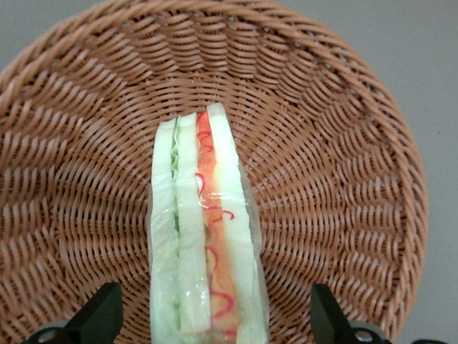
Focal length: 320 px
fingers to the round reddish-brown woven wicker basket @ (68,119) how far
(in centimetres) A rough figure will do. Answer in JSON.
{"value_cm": 16}
